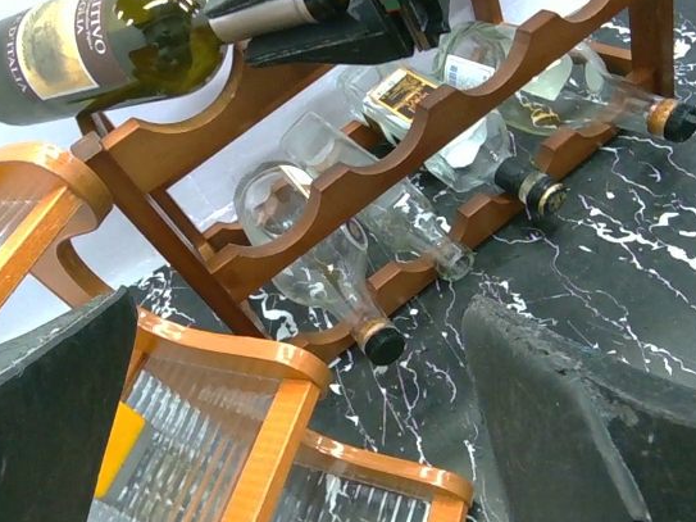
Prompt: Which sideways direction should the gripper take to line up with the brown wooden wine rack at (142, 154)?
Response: Left

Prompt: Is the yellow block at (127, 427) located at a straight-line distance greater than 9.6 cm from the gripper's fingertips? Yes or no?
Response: Yes

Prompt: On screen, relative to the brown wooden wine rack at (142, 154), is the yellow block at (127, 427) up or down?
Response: Down

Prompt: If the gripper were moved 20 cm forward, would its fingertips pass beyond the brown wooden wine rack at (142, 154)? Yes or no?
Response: Yes

